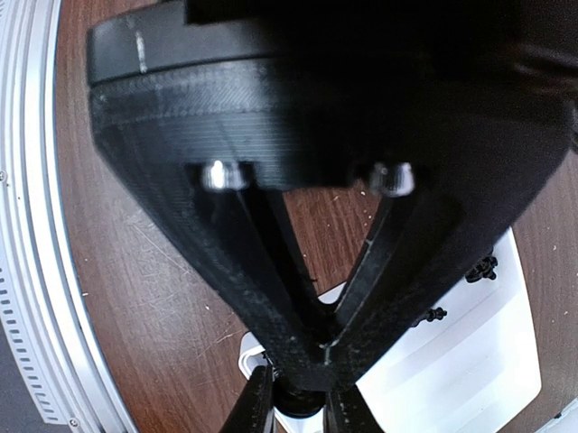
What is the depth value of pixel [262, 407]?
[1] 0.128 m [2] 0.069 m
2
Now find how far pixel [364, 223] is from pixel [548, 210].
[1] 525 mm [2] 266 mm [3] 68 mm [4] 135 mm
2
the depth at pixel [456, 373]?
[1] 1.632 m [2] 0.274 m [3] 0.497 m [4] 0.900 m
2
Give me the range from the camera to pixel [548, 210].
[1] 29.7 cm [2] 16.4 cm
1
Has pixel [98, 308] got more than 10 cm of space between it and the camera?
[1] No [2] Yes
2
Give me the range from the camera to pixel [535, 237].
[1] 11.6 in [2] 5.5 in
1
